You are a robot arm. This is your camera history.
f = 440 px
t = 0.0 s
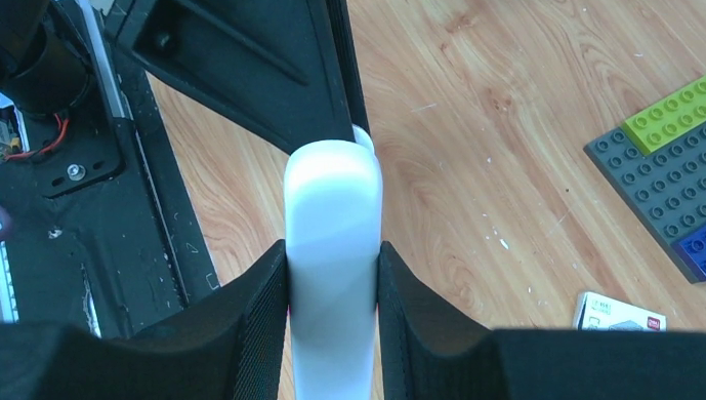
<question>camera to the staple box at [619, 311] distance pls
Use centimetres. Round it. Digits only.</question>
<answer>31</answer>
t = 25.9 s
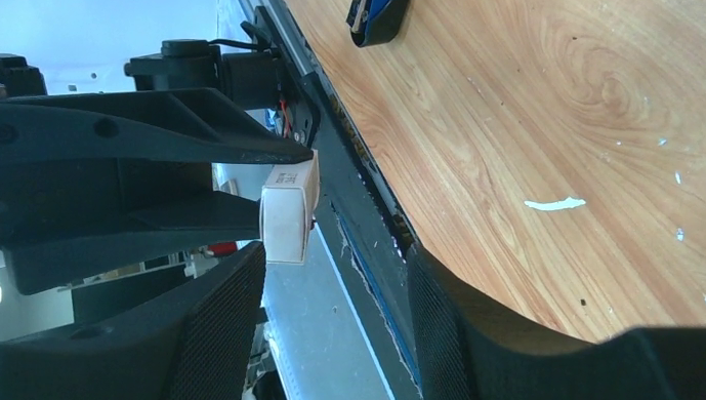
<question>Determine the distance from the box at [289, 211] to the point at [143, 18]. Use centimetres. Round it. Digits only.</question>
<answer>68</answer>
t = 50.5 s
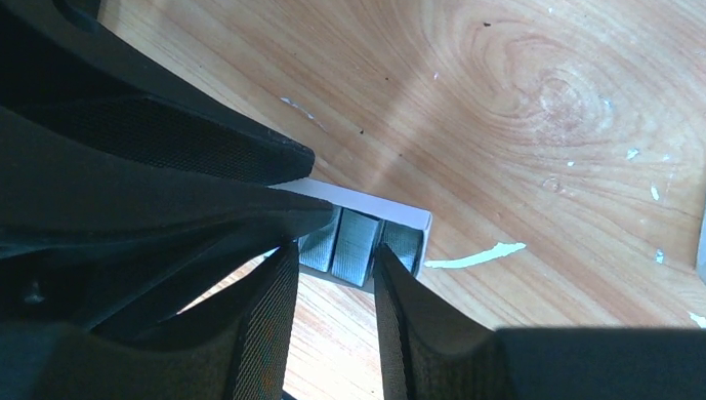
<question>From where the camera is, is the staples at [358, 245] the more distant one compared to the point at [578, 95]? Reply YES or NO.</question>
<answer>YES.</answer>
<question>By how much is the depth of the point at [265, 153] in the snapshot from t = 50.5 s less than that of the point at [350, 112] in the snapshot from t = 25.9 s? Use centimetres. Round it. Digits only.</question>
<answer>25</answer>
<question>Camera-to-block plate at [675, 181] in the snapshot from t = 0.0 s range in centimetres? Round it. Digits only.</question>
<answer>34</answer>
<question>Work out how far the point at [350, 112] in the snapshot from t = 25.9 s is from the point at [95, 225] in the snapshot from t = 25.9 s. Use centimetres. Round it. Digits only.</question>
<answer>23</answer>
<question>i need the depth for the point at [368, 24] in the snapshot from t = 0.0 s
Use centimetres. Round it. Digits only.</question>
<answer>41</answer>
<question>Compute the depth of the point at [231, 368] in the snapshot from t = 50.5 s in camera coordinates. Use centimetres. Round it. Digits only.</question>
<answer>7</answer>
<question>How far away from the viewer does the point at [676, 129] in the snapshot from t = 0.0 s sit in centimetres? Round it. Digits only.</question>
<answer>34</answer>
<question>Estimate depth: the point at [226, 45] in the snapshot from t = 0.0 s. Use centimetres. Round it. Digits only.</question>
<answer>14</answer>
